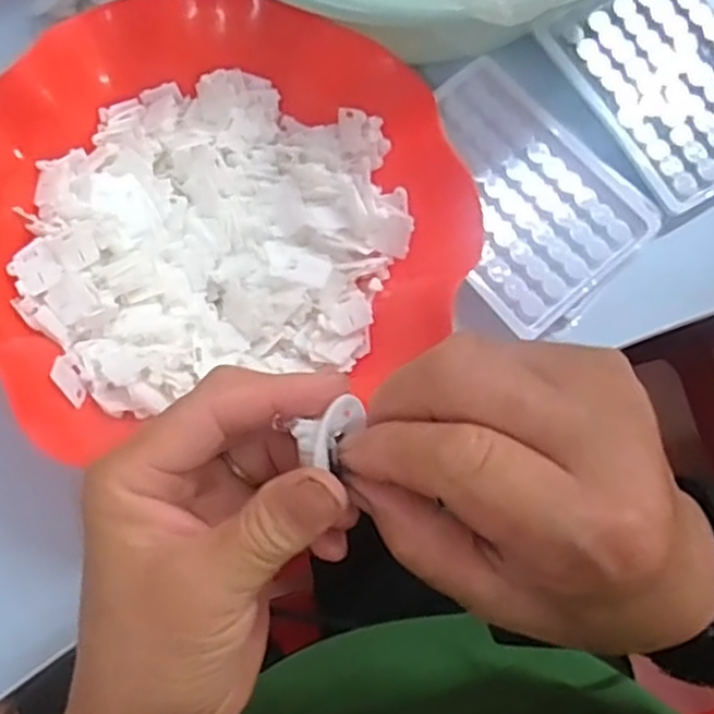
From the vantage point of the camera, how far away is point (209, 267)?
35.6 cm

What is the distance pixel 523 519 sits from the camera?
180mm

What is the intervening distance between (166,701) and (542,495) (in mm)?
118

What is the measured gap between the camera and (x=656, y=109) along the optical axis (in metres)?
0.418

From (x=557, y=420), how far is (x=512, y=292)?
20.0 centimetres

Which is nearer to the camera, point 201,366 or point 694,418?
point 201,366

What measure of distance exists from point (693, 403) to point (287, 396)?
0.959m

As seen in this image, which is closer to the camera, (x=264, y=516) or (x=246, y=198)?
(x=264, y=516)

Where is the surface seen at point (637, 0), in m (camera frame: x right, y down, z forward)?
(0.148, -0.192, 0.433)

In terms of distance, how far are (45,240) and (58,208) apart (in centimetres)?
1.9

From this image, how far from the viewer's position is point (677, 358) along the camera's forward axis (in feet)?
3.445

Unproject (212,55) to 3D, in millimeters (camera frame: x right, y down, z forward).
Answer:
(-72, -146, 363)

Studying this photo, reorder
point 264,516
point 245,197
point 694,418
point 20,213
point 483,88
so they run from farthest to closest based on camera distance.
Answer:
point 694,418 → point 483,88 → point 245,197 → point 20,213 → point 264,516

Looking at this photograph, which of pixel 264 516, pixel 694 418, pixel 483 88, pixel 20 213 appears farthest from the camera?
pixel 694 418

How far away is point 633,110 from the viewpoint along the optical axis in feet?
1.371

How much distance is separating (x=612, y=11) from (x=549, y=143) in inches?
3.57

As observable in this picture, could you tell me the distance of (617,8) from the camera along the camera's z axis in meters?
0.435

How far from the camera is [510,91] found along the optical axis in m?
0.410

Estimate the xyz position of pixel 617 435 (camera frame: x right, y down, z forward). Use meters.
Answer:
(0.061, 0.019, 0.187)

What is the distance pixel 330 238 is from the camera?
1.189 ft

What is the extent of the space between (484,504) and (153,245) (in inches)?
8.86

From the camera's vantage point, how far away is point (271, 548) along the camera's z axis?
205 mm

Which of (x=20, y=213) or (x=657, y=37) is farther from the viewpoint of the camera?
(x=657, y=37)
